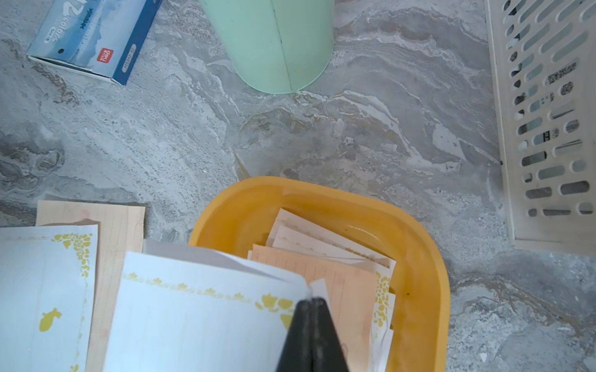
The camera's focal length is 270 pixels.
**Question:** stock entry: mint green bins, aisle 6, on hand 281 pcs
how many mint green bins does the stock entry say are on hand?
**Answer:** the entry says 281 pcs are on hand.

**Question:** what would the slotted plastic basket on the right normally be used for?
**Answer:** it's normally used for holding and carrying household things.

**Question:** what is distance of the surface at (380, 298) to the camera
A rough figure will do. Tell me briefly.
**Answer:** The surface at (380, 298) sits about 0.22 metres away.

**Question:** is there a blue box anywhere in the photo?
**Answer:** yes, there's a blue box in the top left corner.

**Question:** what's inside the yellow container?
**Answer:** patterned white sheets and tan sheets

